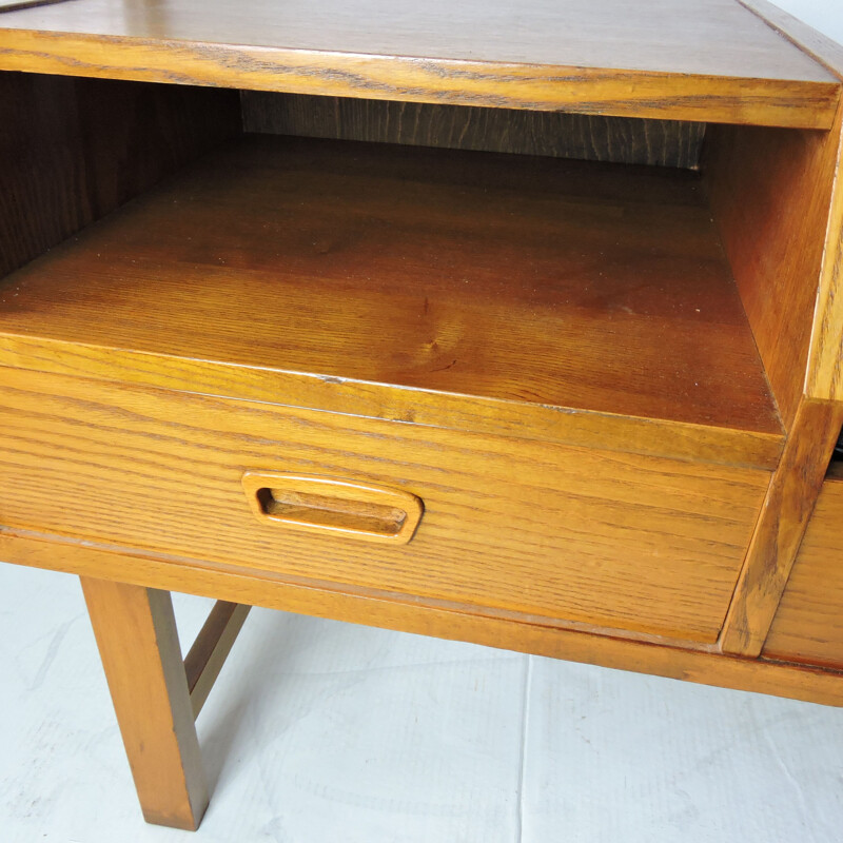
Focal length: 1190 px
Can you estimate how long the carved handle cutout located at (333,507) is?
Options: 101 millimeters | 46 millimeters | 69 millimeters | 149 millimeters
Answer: 101 millimeters
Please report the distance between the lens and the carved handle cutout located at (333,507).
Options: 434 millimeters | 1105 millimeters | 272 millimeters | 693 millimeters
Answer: 693 millimeters
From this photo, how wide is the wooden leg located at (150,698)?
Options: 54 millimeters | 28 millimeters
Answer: 54 millimeters
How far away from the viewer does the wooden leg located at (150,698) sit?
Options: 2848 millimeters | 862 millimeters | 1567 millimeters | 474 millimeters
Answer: 862 millimeters
